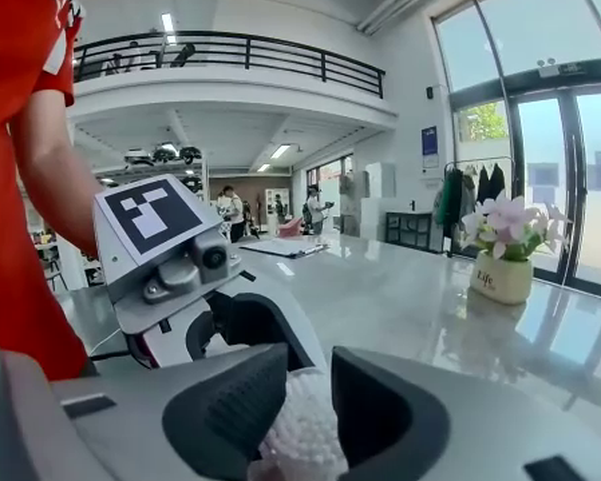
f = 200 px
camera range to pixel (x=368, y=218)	3.1 m.
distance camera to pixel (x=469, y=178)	1.8 m.
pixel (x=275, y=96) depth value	2.1 m.
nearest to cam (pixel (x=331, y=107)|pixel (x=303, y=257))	Pixel (x=303, y=257).
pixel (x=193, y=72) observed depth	1.7 m.
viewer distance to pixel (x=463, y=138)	2.0 m.
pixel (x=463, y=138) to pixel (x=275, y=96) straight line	2.5 m.
